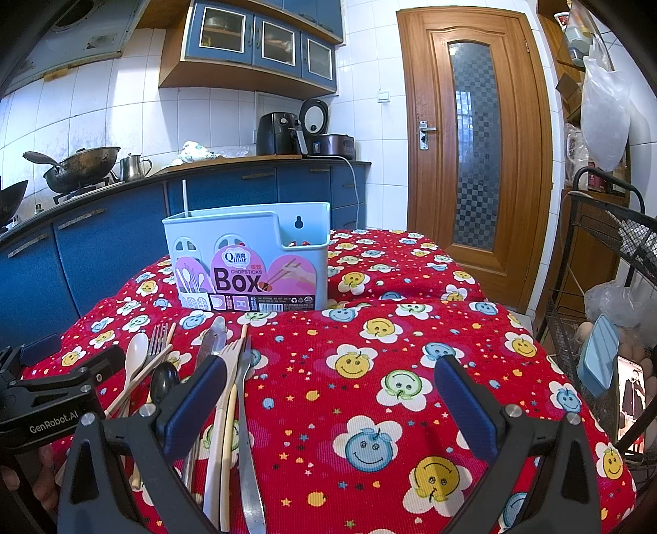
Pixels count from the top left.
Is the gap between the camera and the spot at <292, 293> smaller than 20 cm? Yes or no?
no
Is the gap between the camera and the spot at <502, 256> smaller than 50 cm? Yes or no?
no
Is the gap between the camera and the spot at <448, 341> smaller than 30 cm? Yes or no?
yes
